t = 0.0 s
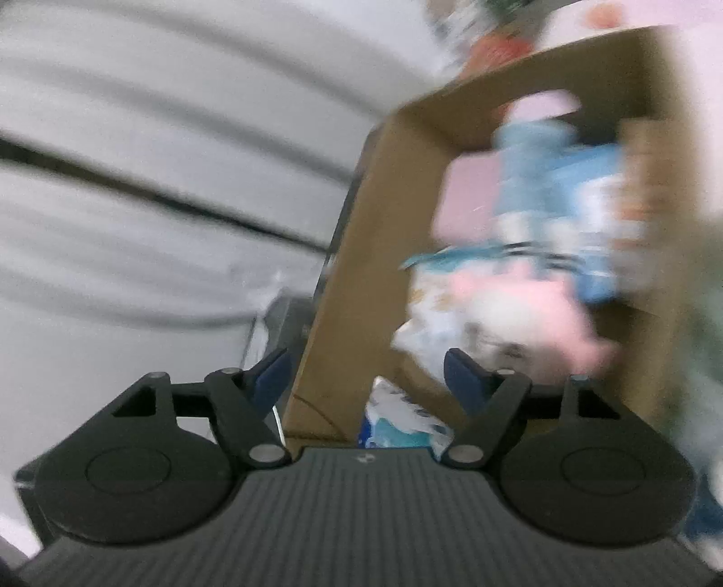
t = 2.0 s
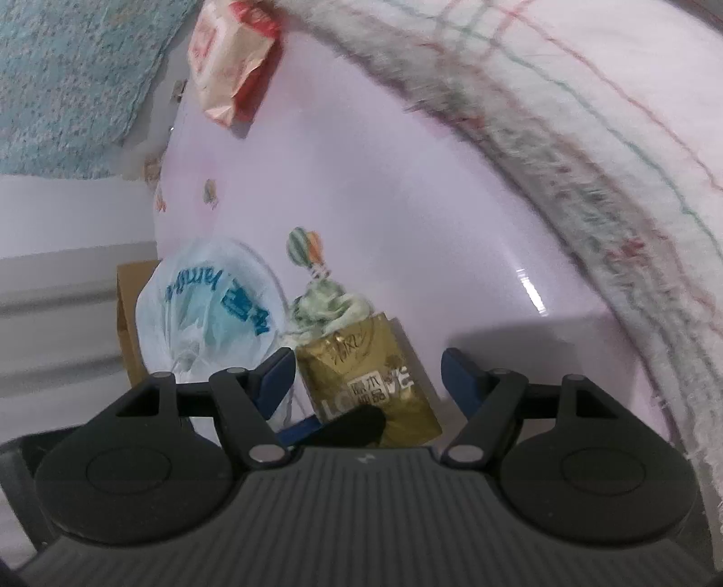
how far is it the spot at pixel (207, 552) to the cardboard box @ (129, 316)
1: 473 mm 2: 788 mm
1: 473 mm
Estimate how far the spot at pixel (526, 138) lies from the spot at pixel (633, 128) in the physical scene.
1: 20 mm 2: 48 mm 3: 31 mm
2: 48 mm
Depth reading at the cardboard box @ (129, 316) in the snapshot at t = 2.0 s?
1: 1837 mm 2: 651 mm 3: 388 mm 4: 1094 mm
3: 388 mm
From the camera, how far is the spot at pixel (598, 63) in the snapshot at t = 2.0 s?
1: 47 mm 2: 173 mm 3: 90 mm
3: 90 mm
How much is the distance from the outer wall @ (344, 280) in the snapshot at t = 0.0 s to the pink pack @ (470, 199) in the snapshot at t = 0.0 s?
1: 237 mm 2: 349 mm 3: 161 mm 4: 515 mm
3: 161 mm
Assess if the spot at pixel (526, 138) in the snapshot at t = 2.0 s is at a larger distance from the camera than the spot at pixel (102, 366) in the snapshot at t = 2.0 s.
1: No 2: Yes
1: No
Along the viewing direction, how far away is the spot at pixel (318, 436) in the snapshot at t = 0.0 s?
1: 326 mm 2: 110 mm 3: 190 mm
1: 326 mm
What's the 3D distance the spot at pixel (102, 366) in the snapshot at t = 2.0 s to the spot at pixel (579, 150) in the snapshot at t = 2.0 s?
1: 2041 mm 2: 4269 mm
1: 2041 mm
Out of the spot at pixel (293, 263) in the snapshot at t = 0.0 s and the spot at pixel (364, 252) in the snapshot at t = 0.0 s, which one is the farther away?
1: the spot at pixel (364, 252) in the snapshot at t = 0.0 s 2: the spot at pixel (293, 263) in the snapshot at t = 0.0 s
2: the spot at pixel (293, 263) in the snapshot at t = 0.0 s
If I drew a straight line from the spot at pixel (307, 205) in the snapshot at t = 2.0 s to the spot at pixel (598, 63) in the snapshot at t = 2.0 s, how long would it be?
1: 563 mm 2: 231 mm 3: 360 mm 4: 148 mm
2: 231 mm
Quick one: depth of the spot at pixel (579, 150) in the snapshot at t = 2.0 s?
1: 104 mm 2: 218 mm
1: 104 mm
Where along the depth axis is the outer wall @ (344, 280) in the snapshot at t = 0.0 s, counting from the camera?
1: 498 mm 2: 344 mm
2: 344 mm
